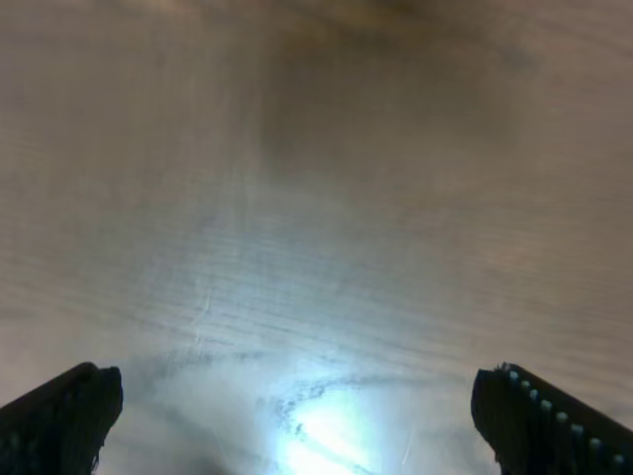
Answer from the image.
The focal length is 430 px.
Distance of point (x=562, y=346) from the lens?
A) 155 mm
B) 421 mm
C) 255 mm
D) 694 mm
C)
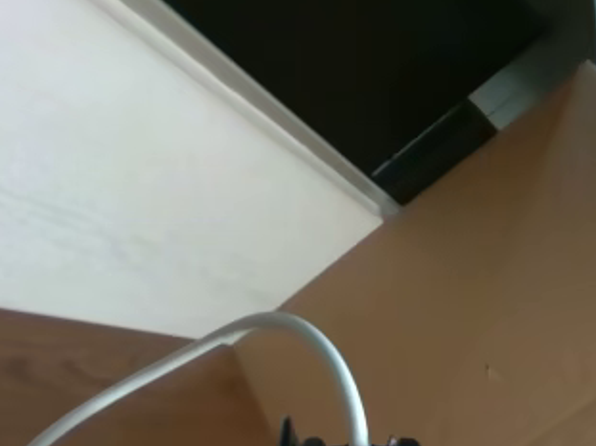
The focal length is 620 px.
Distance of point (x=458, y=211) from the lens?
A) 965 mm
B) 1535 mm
A)
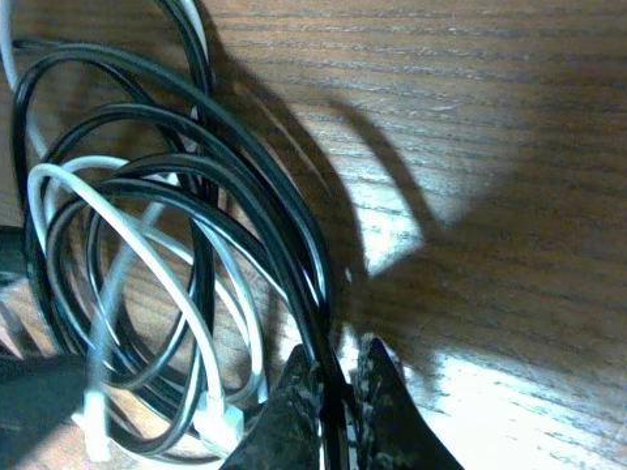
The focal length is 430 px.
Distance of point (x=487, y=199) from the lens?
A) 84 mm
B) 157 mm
A)
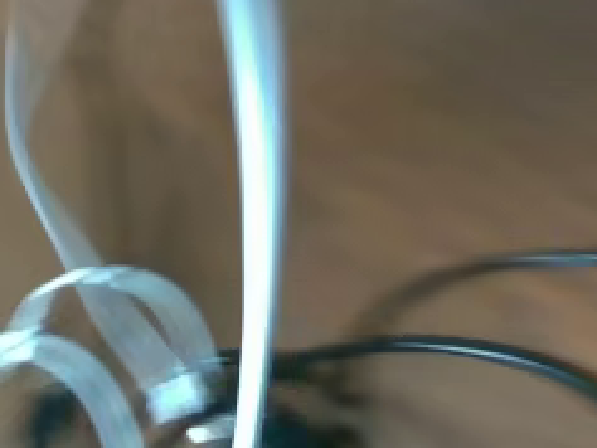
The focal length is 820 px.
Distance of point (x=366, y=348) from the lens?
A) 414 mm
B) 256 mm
B)
